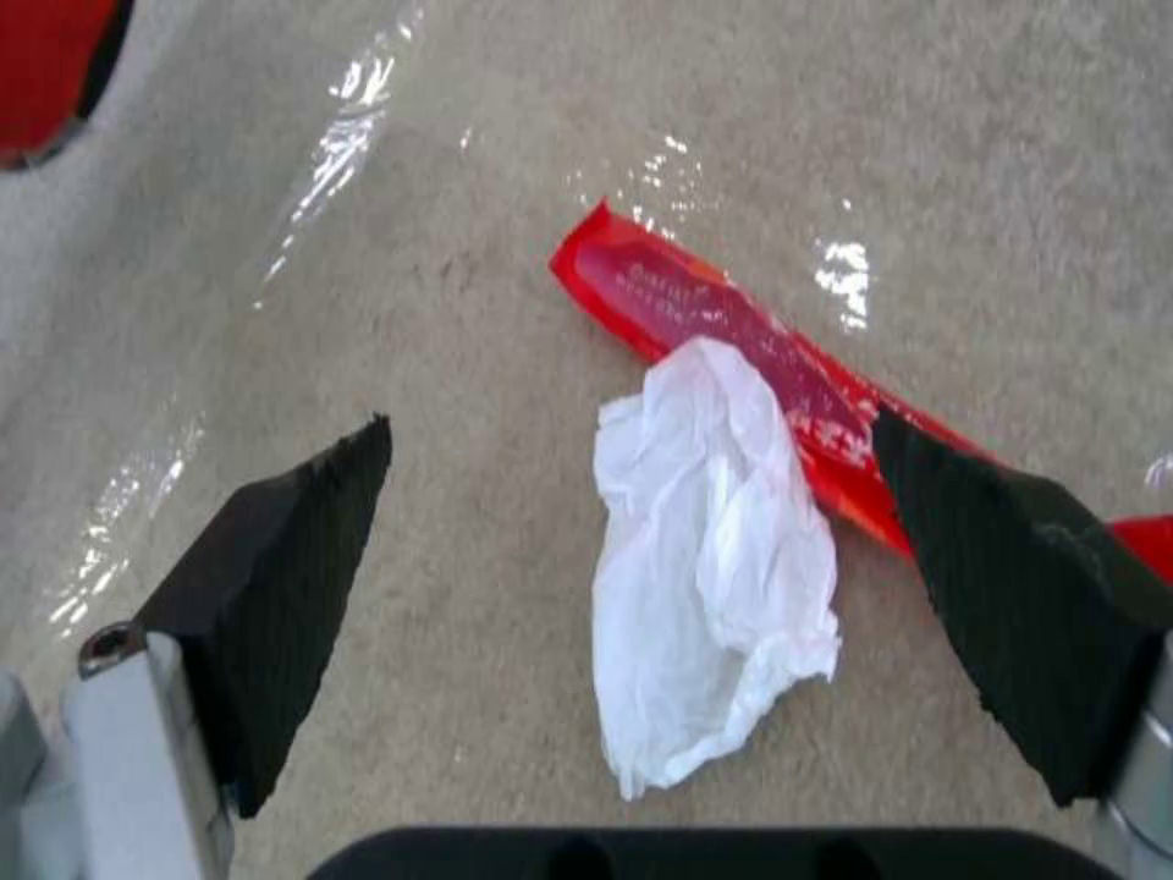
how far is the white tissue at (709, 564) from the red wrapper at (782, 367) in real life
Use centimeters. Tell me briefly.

Between the red wrapper at (782, 367) and the white tissue at (709, 564), the distance is 5.8 cm.

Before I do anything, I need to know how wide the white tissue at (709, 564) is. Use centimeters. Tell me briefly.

To grasp the white tissue at (709, 564), the gripper must open about 7.7 cm.

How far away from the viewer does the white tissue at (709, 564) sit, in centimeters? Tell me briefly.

The white tissue at (709, 564) appears at a camera distance of 19.5 cm.

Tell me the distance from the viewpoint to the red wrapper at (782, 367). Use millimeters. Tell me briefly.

The distance from the camera to the red wrapper at (782, 367) is 208 mm.

